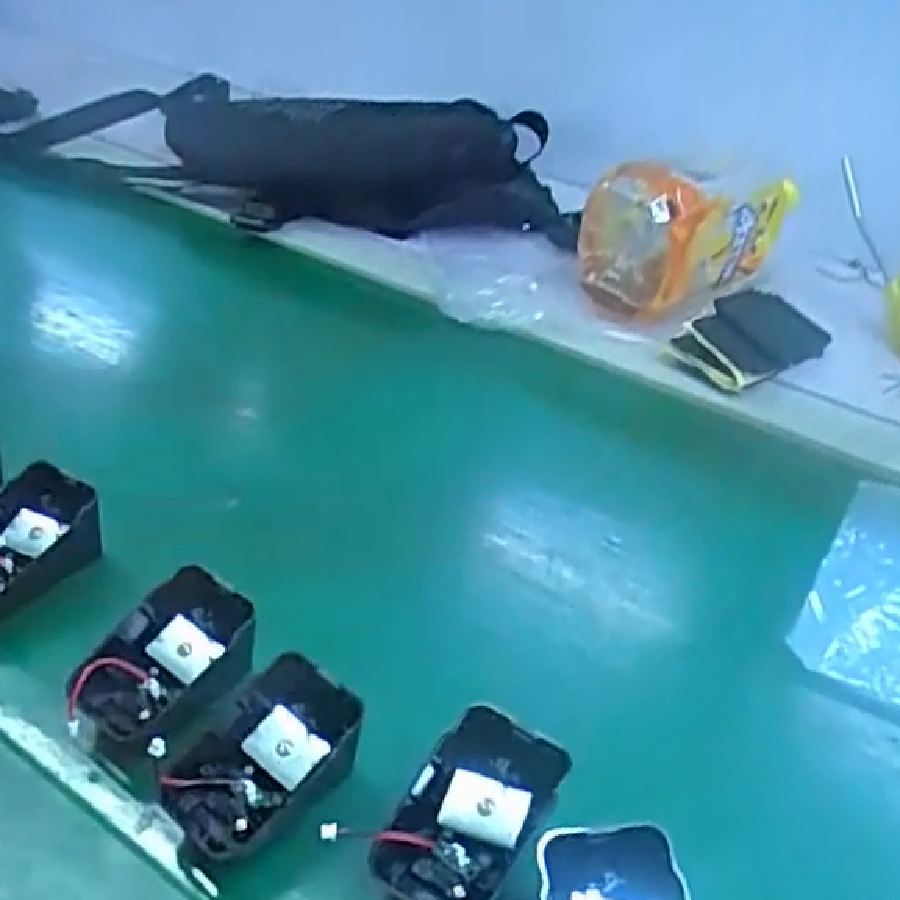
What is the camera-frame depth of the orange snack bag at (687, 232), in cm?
68.0
